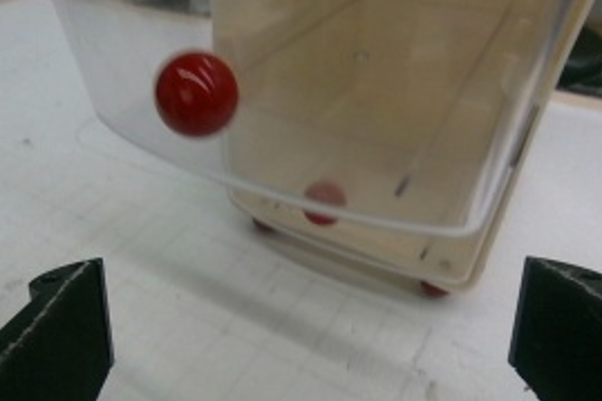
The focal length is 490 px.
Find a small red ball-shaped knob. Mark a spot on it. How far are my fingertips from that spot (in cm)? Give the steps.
Where the fingertips would meet: pixel (297, 292), depth ≈ 11.2 cm
Small red ball-shaped knob: pixel (195, 88), depth ≈ 9.5 cm
Ahead = object depth - fingertip depth = 9.5 - 11.2 = -1.7 cm
Right of the fingertips ≈ -2.1 cm
Down from the fingertips ≈ -4.1 cm
Straight-line distance = √(ahead² + right² + down²) = √((-1.7)² + (-2.1)² + (-4.1)²) = 4.9 cm
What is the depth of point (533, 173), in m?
0.298
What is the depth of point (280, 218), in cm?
23.4
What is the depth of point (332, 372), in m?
0.198
